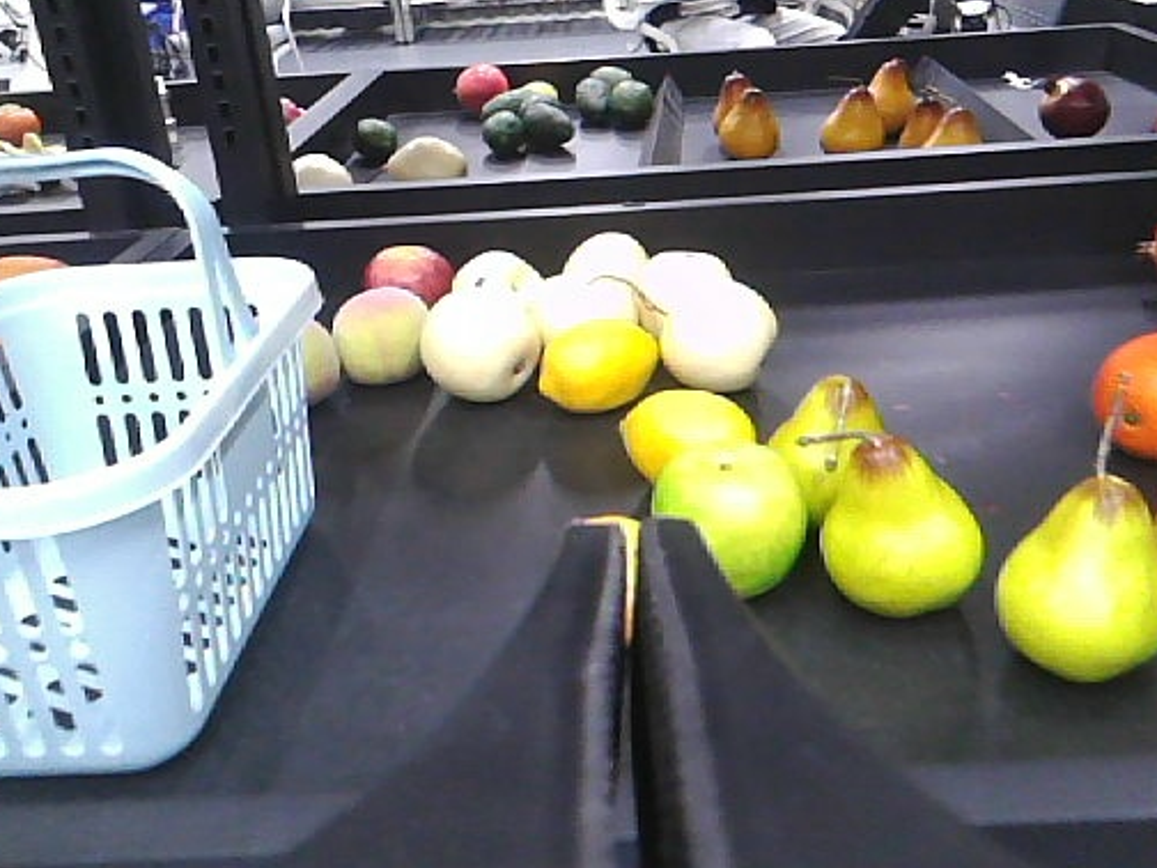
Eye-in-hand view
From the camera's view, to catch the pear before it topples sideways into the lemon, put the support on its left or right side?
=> left
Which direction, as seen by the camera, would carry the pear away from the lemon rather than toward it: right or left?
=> right
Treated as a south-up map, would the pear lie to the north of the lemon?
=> yes
